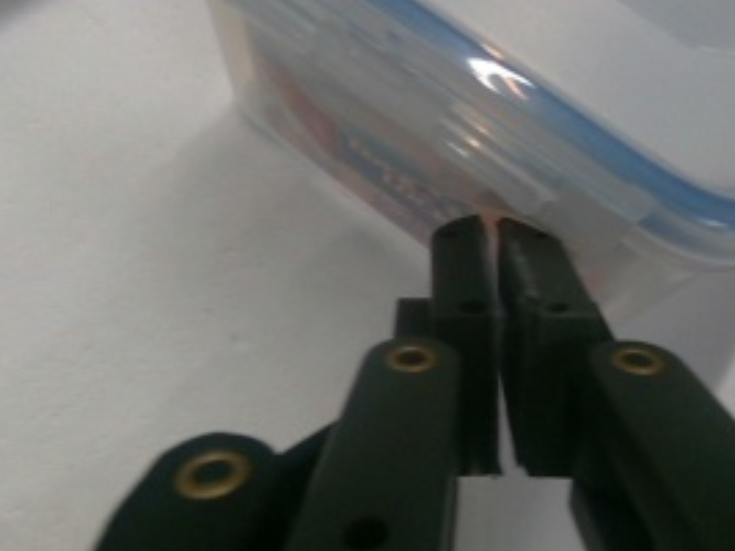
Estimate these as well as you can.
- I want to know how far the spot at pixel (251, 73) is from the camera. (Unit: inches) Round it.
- It's about 5 in away.
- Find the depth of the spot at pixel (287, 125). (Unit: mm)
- That's 143 mm.
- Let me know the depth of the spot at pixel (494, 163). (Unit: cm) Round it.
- Depth: 9 cm.
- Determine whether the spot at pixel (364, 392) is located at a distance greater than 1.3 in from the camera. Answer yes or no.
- yes
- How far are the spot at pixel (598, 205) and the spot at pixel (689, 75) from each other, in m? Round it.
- Roughly 0.12 m.
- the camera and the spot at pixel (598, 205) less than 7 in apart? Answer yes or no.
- yes
